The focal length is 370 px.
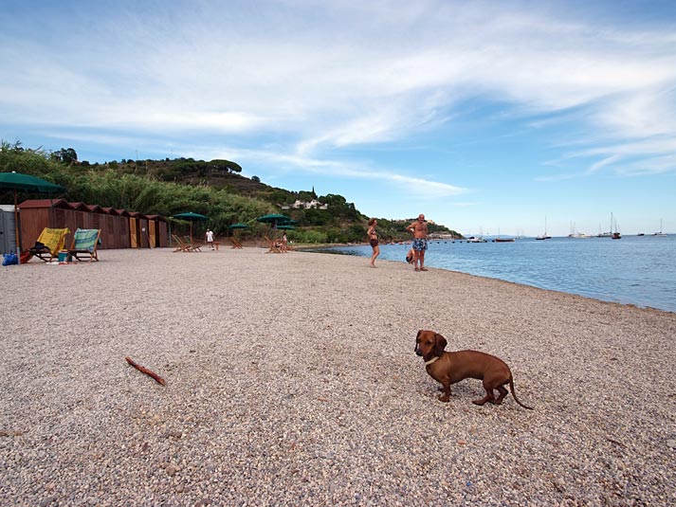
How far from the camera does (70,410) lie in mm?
2127

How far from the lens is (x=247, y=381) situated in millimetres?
2575

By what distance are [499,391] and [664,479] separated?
2.69 feet

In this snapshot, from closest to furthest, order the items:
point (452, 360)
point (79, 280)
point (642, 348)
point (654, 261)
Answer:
point (452, 360) → point (642, 348) → point (79, 280) → point (654, 261)

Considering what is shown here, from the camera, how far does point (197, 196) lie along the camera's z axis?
1185 inches

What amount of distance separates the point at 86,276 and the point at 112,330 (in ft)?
16.1

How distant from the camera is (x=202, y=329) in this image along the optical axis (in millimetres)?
3815

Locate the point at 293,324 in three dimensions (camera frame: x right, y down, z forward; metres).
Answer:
(-0.50, 0.79, 4.11)

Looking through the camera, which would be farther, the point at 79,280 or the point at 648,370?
the point at 79,280

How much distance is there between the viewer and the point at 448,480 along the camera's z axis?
1606 mm

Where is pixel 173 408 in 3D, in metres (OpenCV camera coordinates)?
(-0.97, 0.92, 2.17)

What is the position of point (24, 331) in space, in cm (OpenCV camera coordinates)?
(-313, 78, 364)

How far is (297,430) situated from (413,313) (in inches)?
124

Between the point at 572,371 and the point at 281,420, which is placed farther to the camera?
the point at 572,371

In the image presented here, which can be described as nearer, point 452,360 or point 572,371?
point 452,360

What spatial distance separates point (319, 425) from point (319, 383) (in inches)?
21.5

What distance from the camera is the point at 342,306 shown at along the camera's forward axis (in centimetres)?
522

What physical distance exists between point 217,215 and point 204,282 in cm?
2527

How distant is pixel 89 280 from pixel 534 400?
25.2ft

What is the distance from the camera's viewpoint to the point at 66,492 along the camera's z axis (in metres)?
1.48

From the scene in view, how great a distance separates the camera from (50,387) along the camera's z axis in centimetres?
243

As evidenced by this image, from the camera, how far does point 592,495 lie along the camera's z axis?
5.05 feet

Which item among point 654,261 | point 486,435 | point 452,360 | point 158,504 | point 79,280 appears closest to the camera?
point 158,504
